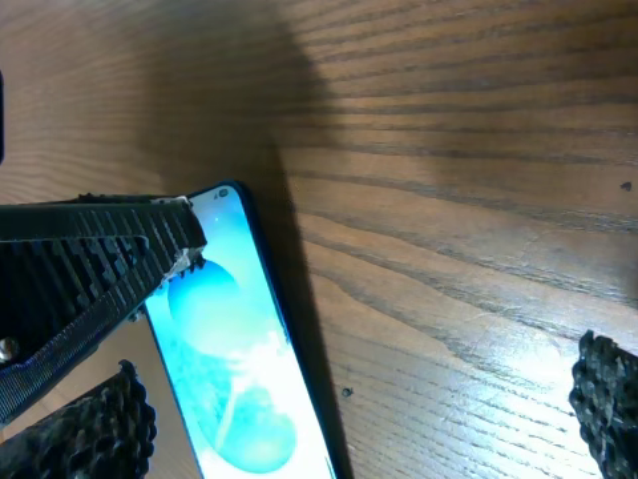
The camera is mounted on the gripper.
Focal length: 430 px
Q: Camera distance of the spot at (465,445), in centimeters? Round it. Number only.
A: 14
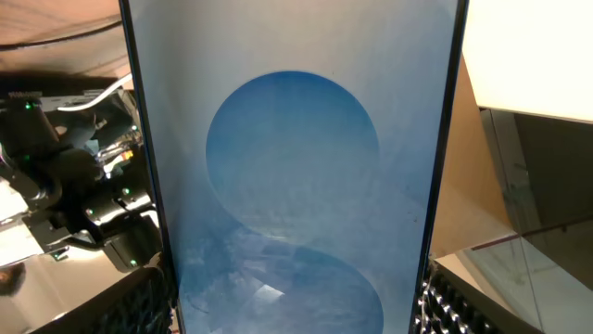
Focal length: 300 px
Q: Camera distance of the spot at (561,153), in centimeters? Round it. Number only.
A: 69
